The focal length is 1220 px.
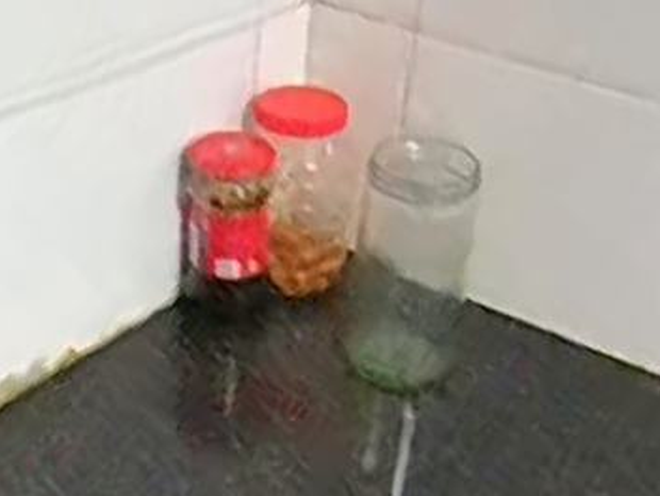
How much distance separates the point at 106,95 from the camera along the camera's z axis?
0.945 metres

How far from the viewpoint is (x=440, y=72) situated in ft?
3.329

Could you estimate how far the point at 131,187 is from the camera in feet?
3.161

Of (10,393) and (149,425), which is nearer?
(10,393)

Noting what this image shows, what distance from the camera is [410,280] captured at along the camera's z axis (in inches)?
38.21

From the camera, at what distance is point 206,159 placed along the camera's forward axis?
2.892ft

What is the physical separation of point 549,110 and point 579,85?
0.151 ft

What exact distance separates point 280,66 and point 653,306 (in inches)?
14.51

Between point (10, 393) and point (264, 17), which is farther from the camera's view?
point (264, 17)

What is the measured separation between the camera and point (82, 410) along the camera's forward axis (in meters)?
0.896

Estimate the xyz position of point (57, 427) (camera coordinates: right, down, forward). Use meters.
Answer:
(-0.201, 0.132, 0.885)

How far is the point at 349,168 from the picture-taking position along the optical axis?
0.958 meters

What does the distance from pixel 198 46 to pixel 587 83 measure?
0.976 feet

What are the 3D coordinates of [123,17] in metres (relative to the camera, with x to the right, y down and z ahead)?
(-0.157, -0.175, 0.930)

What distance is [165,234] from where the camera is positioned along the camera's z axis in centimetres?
97.2

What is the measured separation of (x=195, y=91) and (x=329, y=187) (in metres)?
0.132

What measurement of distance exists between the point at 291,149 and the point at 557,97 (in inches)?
8.13

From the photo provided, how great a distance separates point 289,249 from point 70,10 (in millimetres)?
246

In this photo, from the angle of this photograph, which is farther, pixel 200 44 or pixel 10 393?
pixel 200 44

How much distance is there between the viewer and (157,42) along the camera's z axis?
0.945 m

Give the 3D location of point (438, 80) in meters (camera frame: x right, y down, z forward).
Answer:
(0.090, -0.139, 1.023)
